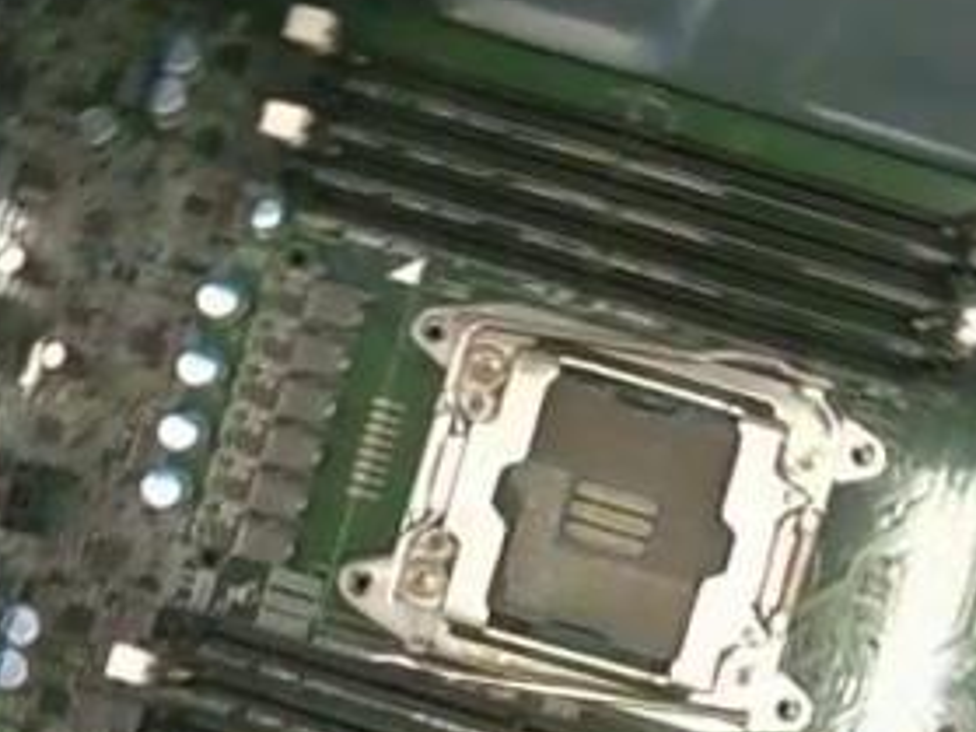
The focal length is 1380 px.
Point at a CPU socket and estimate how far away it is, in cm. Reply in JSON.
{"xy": [606, 541], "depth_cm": 29.0}
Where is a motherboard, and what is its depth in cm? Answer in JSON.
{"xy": [536, 520], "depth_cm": 29.0}
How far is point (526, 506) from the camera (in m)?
0.29
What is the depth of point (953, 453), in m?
0.29
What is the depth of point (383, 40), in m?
0.29
